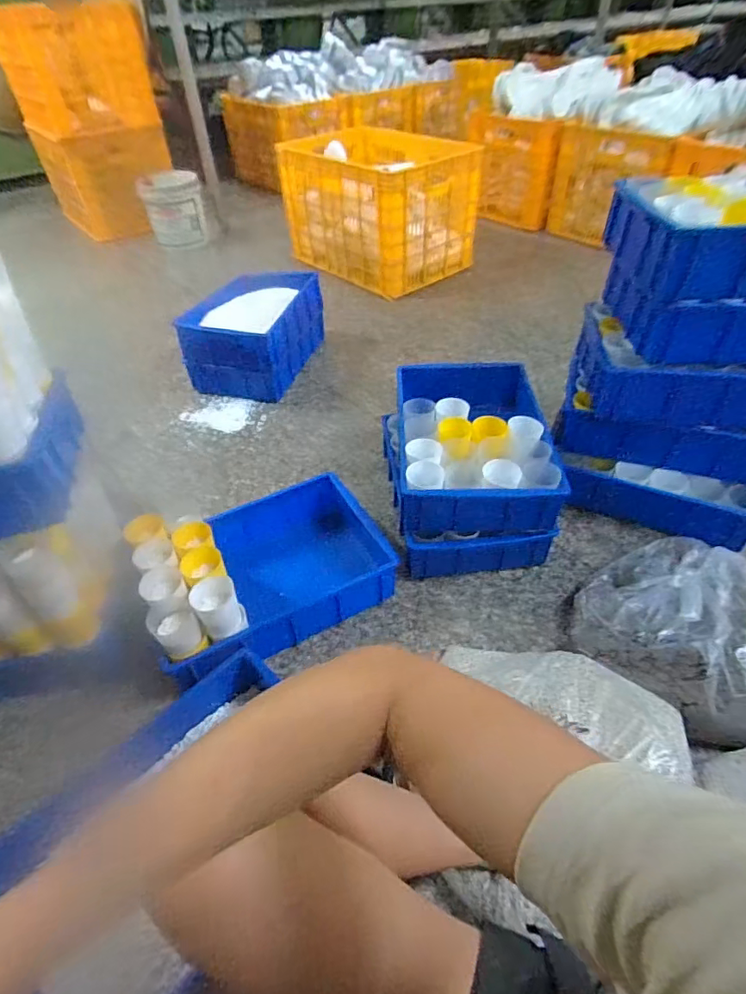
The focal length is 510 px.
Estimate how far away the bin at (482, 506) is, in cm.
96.8
